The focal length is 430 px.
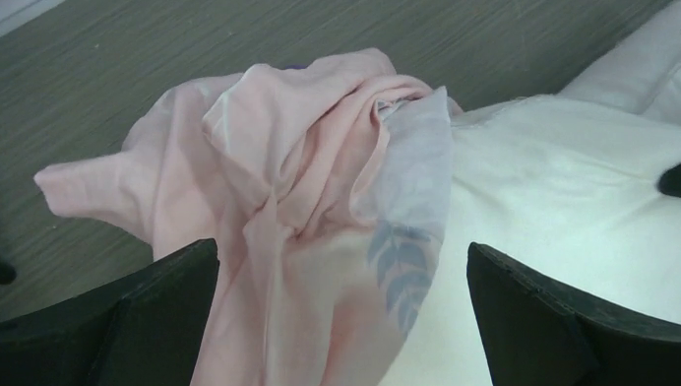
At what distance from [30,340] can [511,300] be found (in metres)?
0.10

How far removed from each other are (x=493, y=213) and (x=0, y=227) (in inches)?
19.84

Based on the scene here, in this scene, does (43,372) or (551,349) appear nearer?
(43,372)

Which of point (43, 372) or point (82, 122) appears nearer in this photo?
point (43, 372)

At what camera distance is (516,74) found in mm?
500

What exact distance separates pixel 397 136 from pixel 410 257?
0.06 meters

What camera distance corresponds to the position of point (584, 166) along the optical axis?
0.655 ft

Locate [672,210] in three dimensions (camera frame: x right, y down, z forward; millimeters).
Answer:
(158, 8, 197)

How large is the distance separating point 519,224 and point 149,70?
45.1 centimetres

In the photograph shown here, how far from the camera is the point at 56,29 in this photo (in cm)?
50.2

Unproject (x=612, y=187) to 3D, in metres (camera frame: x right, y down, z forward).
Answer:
(0.129, -0.003, 0.198)

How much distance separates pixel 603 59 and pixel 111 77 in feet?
1.60

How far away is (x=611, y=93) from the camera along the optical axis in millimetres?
250

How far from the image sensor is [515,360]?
0.346 ft

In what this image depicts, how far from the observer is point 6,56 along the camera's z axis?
0.49 metres

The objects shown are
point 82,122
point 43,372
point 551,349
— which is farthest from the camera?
point 82,122

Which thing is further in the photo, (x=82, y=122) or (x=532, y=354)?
(x=82, y=122)

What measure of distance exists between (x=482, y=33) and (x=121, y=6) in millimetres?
433

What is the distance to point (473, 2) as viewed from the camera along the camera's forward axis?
0.52 meters

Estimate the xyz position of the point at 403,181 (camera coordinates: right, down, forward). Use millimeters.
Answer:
(28, -5, 189)

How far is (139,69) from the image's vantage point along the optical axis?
0.49 m

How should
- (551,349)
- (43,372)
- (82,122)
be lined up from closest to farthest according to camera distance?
(43,372), (551,349), (82,122)

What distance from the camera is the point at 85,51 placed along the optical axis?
0.50m
